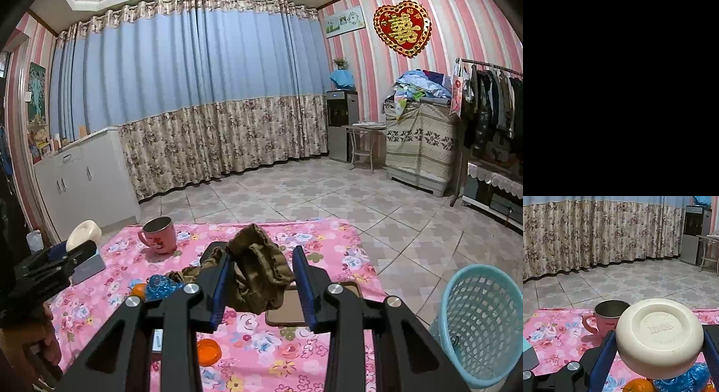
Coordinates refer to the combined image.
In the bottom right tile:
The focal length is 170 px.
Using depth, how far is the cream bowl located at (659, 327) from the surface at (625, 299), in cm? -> approx 150.5 centimeters
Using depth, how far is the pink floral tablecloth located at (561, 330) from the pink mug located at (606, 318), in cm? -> approx 14.6 centimeters
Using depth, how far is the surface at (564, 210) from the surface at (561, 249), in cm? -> approx 50.0 centimeters
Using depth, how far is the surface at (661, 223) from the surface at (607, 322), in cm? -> approx 270.0 centimeters
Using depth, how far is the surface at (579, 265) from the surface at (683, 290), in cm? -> approx 140.8 centimeters
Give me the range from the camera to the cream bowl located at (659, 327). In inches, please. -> It's 3.9 inches away.
